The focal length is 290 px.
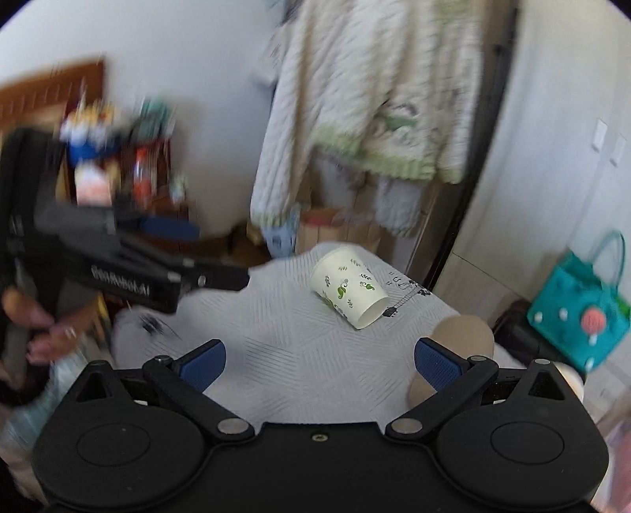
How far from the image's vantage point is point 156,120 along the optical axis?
0.87 meters

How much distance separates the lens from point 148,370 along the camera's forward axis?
0.07 meters

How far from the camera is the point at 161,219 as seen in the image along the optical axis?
22.8 cm

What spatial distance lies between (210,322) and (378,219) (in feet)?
2.86

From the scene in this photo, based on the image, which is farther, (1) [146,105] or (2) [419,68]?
(1) [146,105]

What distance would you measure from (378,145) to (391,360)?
0.54 m

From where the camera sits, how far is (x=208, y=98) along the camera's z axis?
103.7 centimetres

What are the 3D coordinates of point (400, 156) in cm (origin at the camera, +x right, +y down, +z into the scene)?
(19.7, -28.6, 64.6)

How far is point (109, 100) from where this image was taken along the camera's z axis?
2.555 feet

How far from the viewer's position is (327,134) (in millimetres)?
596

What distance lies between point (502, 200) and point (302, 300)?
757mm

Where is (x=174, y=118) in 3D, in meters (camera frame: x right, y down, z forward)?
(-0.573, -0.620, 0.938)

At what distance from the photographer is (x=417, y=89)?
1.814 feet

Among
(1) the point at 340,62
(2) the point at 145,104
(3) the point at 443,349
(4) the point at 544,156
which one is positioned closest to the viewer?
(3) the point at 443,349

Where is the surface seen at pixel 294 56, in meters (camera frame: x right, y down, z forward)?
(-0.069, -0.619, 0.658)

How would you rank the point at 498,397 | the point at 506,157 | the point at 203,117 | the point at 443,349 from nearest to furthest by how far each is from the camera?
the point at 498,397
the point at 443,349
the point at 506,157
the point at 203,117

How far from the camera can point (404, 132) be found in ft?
2.01

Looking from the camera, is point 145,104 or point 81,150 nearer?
point 81,150

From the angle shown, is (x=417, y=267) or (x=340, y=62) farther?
(x=417, y=267)

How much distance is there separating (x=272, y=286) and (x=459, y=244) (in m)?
0.77

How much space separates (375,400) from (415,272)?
1.10 metres

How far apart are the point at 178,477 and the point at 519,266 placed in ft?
3.26

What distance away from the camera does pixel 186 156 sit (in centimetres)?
113.9
